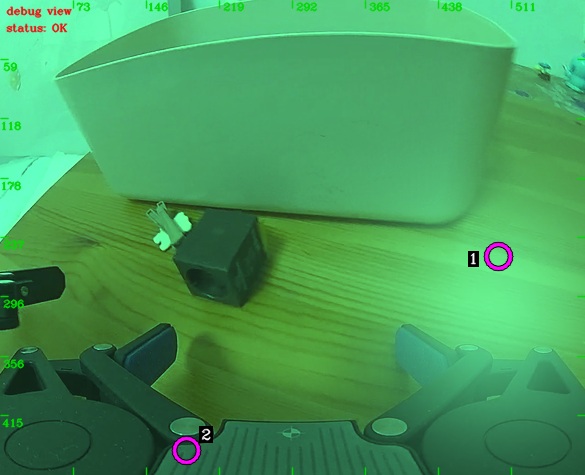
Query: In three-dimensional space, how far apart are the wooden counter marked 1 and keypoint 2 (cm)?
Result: Around 19.8 cm, point to point.
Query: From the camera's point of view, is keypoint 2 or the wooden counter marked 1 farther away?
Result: The wooden counter marked 1 is further.
